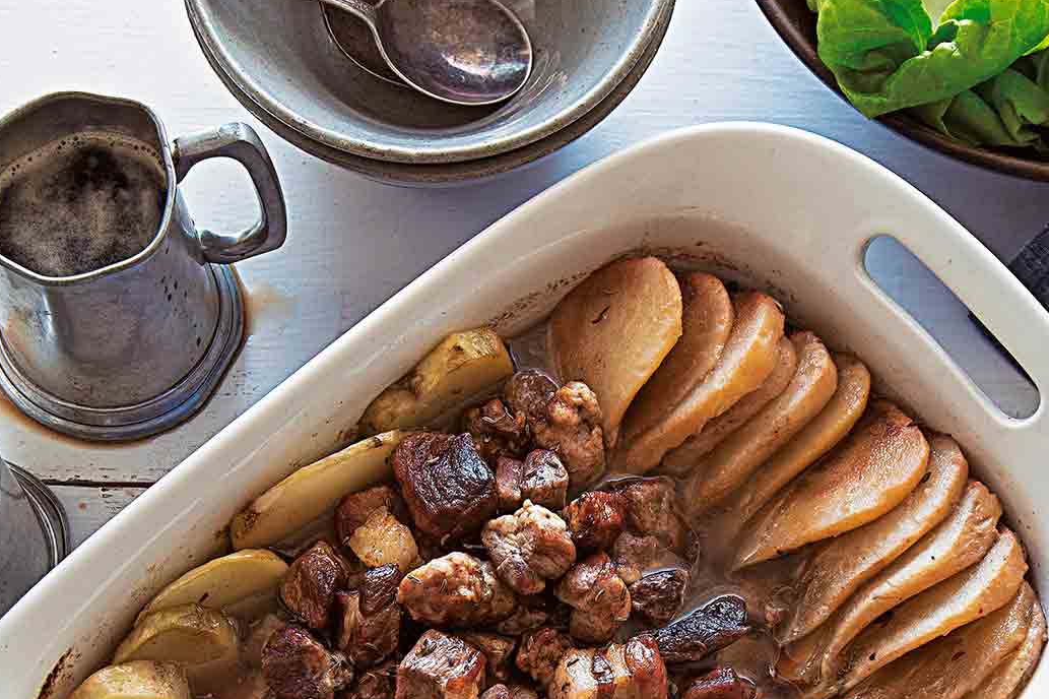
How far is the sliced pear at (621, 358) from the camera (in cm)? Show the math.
Edges: (653, 257), (609, 443)
Physical span ≈ 6.6 cm
Span in the image = √((653 - 609)² + (443 - 257)²) = 191 px
Focal length ≈ 2670 px
Distance = focal length · physical span / span in the image = 2670 · 6.6 / 191 = 92.3 cm
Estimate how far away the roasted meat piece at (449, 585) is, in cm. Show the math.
Edges: (400, 605), (510, 591)
Physical span ≈ 3.7 cm
Span in the image = √((510 - 400)² + (605 - 591)²) = 111 px
Distance = focal length · physical span / span in the image = 2670 · 3.7 / 111 = 89.0 cm
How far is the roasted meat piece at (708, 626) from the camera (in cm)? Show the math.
Edges: (660, 655), (748, 609)
Physical span ≈ 3.4 cm
Span in the image = √((748 - 660)² + (655 - 609)²) = 99 px
Distance = focal length · physical span / span in the image = 2670 · 3.4 / 99 = 91.7 cm
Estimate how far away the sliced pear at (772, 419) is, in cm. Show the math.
Edges: (824, 344), (693, 517)
Physical span ≈ 7.4 cm
Span in the image = √((824 - 693)² + (517 - 344)²) = 217 px
Distance = focal length · physical span / span in the image = 2670 · 7.4 / 217 = 91.1 cm
